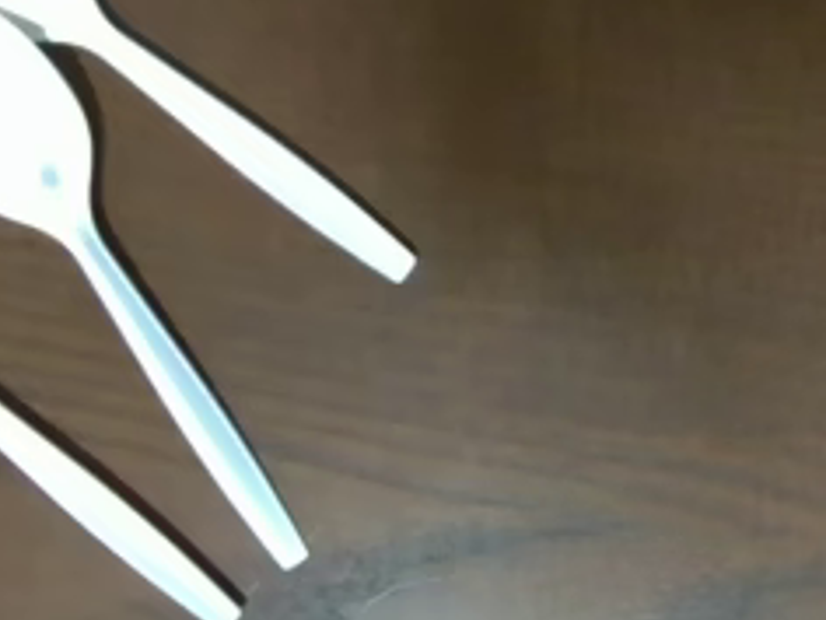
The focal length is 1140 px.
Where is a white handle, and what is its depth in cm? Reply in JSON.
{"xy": [187, 401], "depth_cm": 29.2}
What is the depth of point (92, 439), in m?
0.295
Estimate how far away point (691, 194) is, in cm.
28.8
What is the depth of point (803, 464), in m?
0.290
